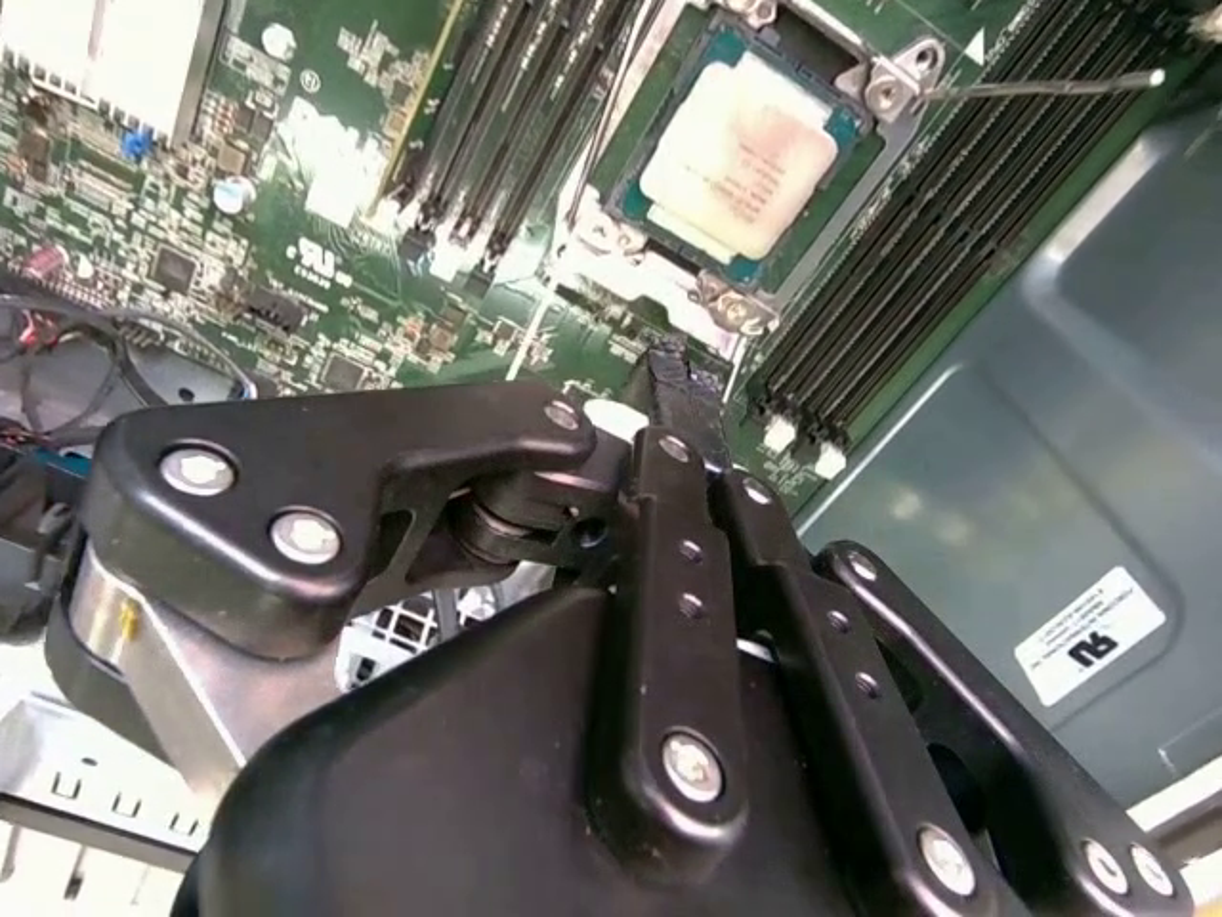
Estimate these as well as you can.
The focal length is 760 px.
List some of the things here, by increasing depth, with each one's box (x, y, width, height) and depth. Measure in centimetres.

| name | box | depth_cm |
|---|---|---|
| grey metal computer case | [802, 113, 420, 691] | 18.1 |
| black memory slot | [397, 0, 117, 197] | 19.4 |
| black memory slot | [422, 0, 126, 224] | 19.4 |
| black memory slot | [489, 0, 147, 258] | 19.5 |
| black memory slot | [456, 17, 117, 220] | 21.5 |
| black memory slot | [748, 0, 432, 428] | 21.6 |
| green motherboard | [0, 0, 1195, 506] | 21.9 |
| black cable | [0, 292, 258, 113] | 23.3 |
| black cable | [42, 332, 86, 113] | 24.1 |
| black cable | [42, 426, 63, 25] | 24.2 |
| black cable | [19, 350, 25, 86] | 24.5 |
| black cable | [116, 342, 54, 65] | 25.1 |

